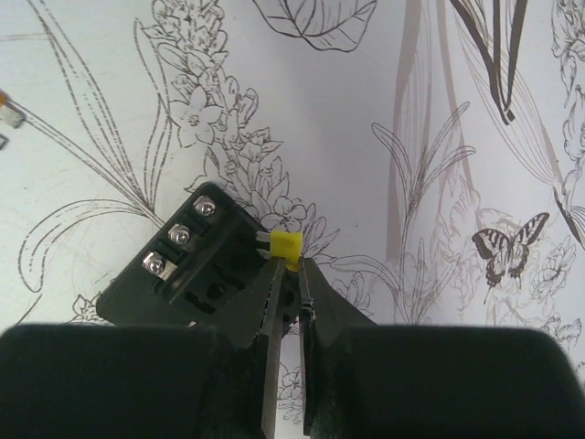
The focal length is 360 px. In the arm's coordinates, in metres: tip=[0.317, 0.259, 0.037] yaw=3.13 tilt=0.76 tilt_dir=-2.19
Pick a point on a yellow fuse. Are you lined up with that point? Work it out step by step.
Yellow fuse: at (285, 244)
Going straight down, the gripper lands at: (281, 265)
Error right in the picture ≈ -0.002 m
Error up in the picture ≈ 0.012 m
Picture right, in the arm's axes = (cos(yaw), sin(yaw)) = (cos(3.13), sin(3.13)) = (-1.000, 0.012)
Picture up, in the arm's axes = (-sin(yaw), cos(yaw)) = (-0.012, -1.000)
Move = error right · picture right + error up · picture up = -0.002 · (-1.000, 0.012) + 0.012 · (-0.012, -1.000) = (0.002, -0.012) m
Target = tip + move = (0.317, 0.259) + (0.002, -0.012) = (0.319, 0.247) m
Length of the move = √(0.002² + (-0.012)²) = 0.012 m
Lined up (within 0.02 m)? 0.012 < 0.02, so yes
